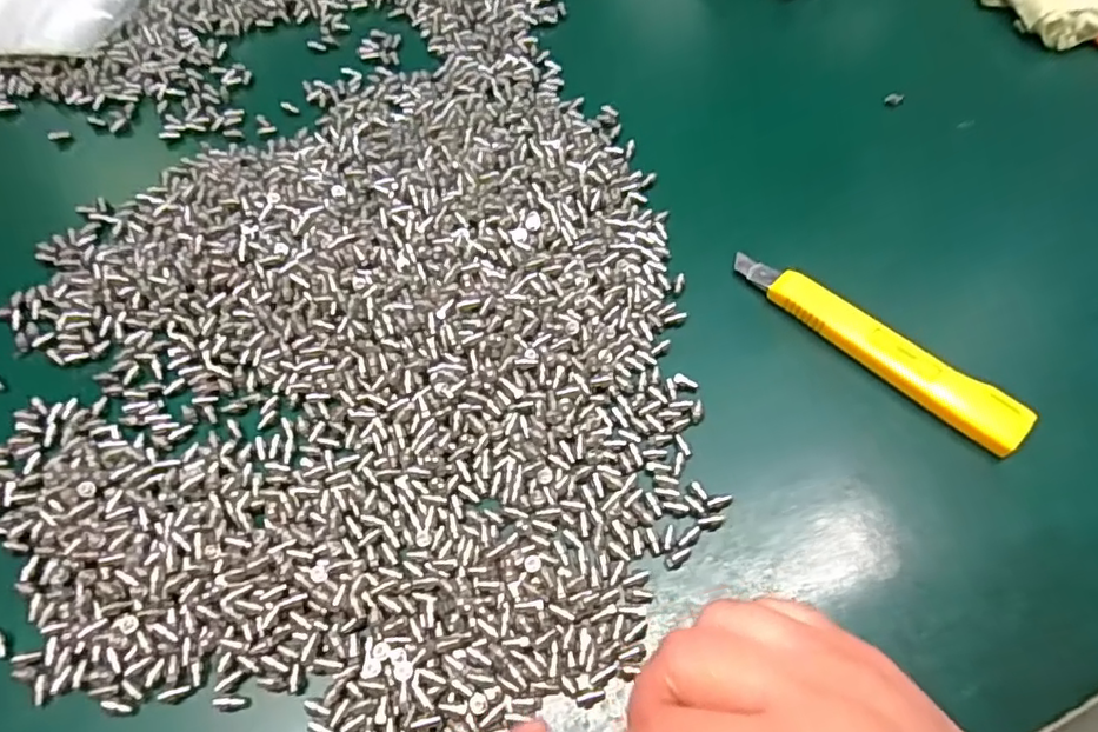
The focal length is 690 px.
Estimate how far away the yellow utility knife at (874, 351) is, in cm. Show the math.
Edge pixels: (735, 259), (1024, 439)
Physical size parallel to the image plane ≈ 14.2 cm
Size in pixels = √((1024 − 735)² + (439 − 259)²) = 340 px
Distance = focal length × physical size / size in pixels = 690 × 14.2 / 340 = 28.8 cm
